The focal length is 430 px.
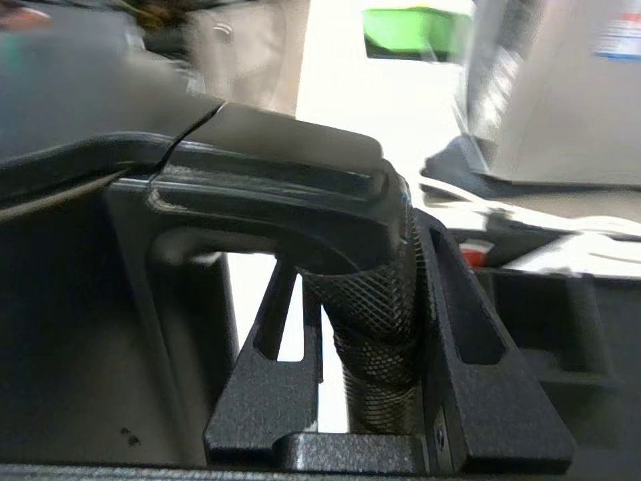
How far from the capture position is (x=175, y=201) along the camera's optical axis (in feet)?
0.26

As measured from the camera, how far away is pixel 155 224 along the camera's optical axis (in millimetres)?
82

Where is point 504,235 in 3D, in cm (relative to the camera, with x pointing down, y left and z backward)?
(-0.4, -15.1, -35.0)

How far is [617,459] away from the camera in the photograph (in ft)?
0.98

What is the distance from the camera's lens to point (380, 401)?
0.343 ft

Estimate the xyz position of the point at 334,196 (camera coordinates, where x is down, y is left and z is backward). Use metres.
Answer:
(-0.008, -0.003, -0.076)

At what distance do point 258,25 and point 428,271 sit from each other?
4.984ft

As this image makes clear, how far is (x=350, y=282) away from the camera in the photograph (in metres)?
0.08

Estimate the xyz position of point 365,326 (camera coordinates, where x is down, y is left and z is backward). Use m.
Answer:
(0.018, -0.009, -0.091)

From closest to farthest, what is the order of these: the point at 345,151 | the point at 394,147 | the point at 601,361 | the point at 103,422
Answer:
the point at 345,151, the point at 103,422, the point at 601,361, the point at 394,147

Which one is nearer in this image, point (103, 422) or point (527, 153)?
point (103, 422)

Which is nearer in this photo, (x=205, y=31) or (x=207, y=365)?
(x=207, y=365)

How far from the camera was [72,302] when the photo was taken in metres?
0.09

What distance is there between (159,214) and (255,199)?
19 mm

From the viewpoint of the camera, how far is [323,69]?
82.9 centimetres

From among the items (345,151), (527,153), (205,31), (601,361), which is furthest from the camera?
(205,31)

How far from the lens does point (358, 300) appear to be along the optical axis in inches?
3.38

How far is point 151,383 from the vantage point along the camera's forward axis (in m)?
0.11

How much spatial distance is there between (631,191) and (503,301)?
0.33 m

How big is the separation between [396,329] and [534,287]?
278 mm

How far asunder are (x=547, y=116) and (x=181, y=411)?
477 millimetres

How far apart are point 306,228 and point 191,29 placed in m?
1.38

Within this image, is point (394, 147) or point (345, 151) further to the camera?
point (394, 147)
